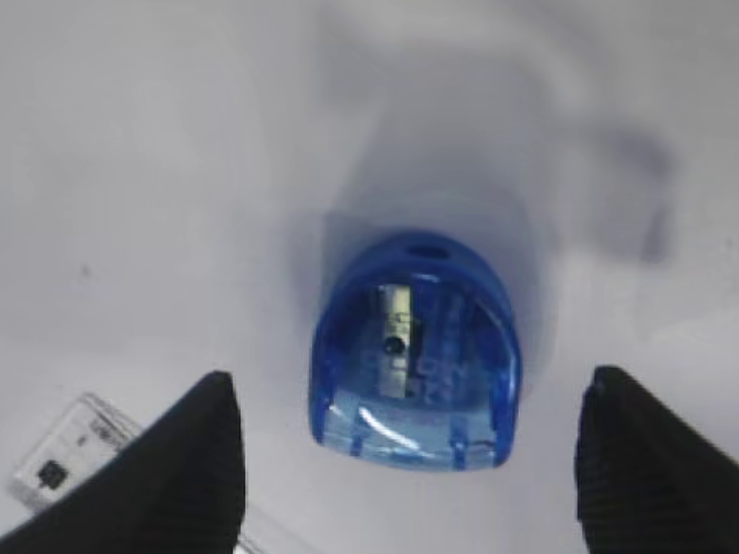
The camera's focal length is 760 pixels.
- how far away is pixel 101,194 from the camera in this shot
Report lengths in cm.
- 14.4cm
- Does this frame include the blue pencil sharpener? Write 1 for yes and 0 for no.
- 1
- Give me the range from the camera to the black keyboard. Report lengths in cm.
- black keyboard not visible
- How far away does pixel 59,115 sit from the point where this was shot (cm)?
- 14.0cm
